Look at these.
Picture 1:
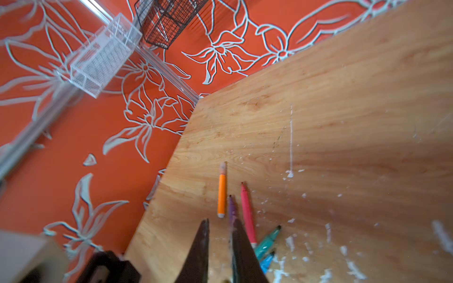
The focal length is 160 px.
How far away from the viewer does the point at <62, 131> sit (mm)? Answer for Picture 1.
536 mm
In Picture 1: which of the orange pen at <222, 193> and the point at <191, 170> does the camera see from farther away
the point at <191, 170>
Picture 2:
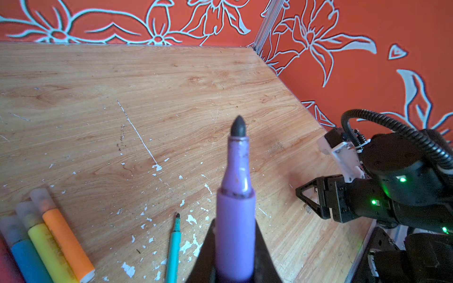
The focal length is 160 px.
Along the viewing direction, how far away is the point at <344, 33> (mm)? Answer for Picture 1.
390 mm
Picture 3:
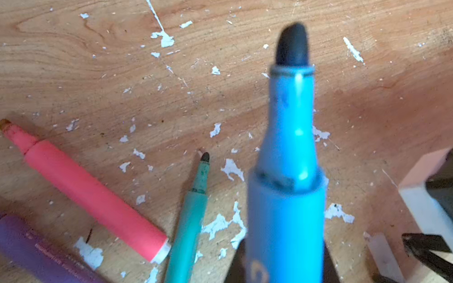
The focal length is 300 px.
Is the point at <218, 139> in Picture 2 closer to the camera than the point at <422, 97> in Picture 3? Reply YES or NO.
NO
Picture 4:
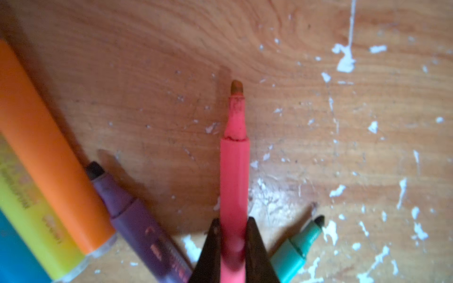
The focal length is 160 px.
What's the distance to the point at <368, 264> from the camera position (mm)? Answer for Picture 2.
332 mm
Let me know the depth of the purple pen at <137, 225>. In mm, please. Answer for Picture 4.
81 mm
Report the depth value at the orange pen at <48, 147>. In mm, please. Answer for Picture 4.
68 mm
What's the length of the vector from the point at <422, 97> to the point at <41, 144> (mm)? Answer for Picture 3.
321 mm
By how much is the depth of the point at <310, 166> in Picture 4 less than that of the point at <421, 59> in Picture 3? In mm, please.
192 mm
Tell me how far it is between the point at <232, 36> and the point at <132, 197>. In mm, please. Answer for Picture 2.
653 mm
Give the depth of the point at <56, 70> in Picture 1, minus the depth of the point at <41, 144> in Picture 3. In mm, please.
334 mm
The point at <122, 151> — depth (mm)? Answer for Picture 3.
224 mm
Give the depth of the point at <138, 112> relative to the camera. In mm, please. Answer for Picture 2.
345 mm
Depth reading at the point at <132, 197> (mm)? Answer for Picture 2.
258 mm
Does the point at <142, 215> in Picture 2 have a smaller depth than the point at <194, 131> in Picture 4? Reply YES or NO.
NO
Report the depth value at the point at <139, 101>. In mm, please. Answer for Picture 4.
80 mm
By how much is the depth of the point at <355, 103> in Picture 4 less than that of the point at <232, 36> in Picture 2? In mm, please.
569 mm
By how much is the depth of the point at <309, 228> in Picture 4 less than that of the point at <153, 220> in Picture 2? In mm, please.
150 mm
